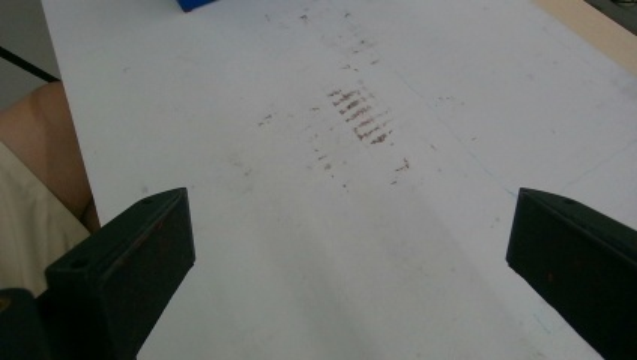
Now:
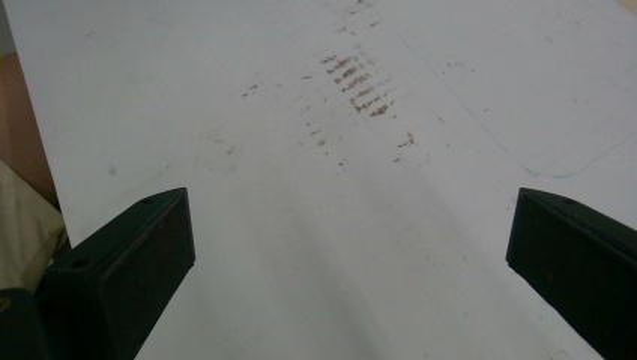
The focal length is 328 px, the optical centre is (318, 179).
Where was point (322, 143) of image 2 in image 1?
[328, 167]
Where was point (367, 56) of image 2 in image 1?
[368, 90]
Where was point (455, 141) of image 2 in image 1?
[446, 166]
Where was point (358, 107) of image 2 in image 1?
[360, 135]
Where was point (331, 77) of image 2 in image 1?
[336, 108]
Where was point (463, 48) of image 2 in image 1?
[453, 84]
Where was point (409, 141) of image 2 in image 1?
[405, 166]
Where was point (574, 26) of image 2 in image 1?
[552, 65]
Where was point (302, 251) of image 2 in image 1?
[310, 262]
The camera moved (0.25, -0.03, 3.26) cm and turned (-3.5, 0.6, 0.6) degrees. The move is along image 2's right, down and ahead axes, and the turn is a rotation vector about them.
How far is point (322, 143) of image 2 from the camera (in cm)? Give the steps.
Match in image 1: (328, 167)
Lens distortion: small
Corrected for the turn = (328, 167) rotated by (3.5, -0.6, -0.6) degrees = (324, 147)
Disparity in y = 147 - 143 = 4 px, too small to triangulate
Depth ≈ 24.7 cm
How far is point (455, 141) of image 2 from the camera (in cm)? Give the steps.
Match in image 1: (446, 166)
Lens distortion: small
Corrected for the turn = (446, 166) rotated by (3.5, -0.6, -0.6) degrees = (442, 145)
Disparity in x = 442 - 455 = -13 px
Pixels from centre = 442 - 318 = 124 px
Depth = (focal length * move right - pixels from centre * move ahead) / disparity = (328 * 0.25 - 124 * 3.26) / (-13) = (82 - 404.24) / (-13) = -322.24 / (-13) = 24.8 cm
